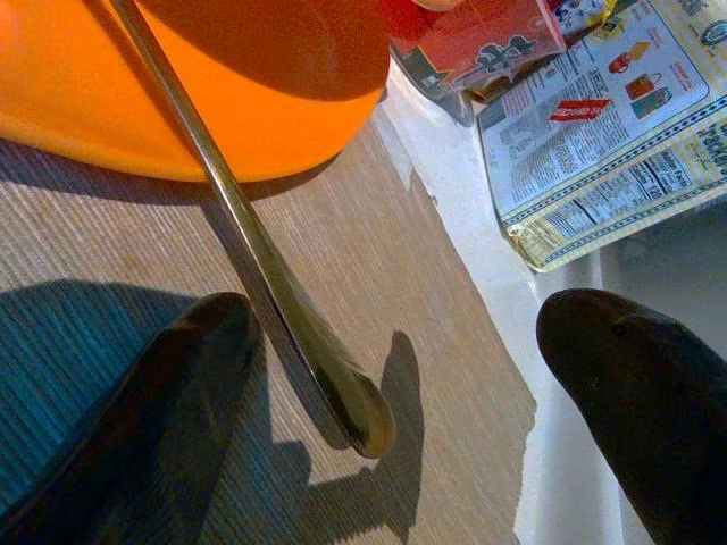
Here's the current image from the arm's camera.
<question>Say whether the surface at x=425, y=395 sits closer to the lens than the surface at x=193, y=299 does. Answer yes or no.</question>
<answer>No</answer>
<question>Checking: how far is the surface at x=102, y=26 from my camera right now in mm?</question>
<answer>99 millimeters</answer>
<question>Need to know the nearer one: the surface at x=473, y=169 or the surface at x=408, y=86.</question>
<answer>The surface at x=408, y=86</answer>
